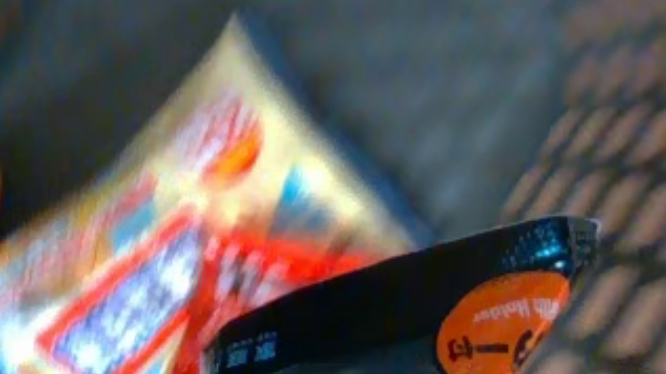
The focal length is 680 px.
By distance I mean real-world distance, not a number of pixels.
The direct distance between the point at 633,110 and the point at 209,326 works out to 19.2 cm.
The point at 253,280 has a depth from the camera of 27.6 cm.
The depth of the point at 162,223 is 26.9 cm.
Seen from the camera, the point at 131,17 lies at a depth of 30.1 cm.
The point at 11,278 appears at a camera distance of 26.1 cm.
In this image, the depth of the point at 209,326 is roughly 27.8 cm.
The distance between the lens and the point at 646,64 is 27.2 cm.
